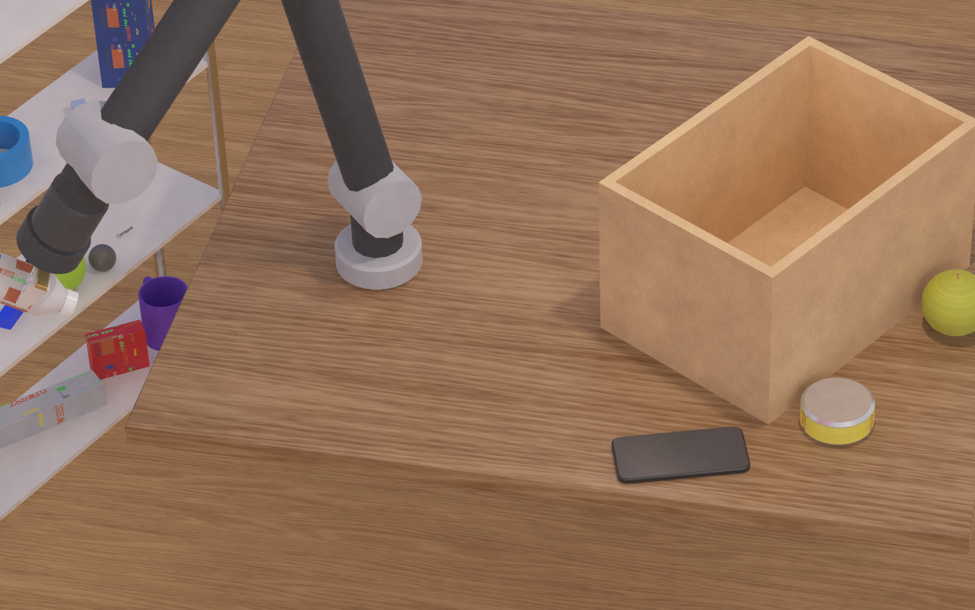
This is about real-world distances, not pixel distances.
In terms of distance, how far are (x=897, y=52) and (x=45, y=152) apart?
117.3 cm

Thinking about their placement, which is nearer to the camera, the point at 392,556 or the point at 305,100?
the point at 305,100

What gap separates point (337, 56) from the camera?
12.718 feet

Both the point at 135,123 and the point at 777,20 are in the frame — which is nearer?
the point at 135,123

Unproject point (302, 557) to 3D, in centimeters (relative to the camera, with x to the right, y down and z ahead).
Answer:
(-25.9, 35.3, 473.6)

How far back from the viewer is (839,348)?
395.0 centimetres

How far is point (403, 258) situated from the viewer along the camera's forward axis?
13.444 ft

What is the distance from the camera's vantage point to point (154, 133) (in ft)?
18.023

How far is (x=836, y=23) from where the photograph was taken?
5.667m

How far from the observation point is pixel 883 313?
157.22 inches

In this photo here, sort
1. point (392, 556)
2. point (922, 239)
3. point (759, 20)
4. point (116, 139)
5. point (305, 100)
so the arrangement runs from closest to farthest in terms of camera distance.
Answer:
point (116, 139)
point (922, 239)
point (305, 100)
point (392, 556)
point (759, 20)

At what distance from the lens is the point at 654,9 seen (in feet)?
18.744

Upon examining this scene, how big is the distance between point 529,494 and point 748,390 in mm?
281

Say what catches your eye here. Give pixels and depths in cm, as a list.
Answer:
- bottle [17,281]: 382.8 cm
- phone [680,454]: 385.6 cm

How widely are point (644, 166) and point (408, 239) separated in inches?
13.69

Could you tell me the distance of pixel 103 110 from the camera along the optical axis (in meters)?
3.694

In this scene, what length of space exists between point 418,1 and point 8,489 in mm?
940

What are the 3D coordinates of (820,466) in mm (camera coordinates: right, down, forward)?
(379, 183, 3846)
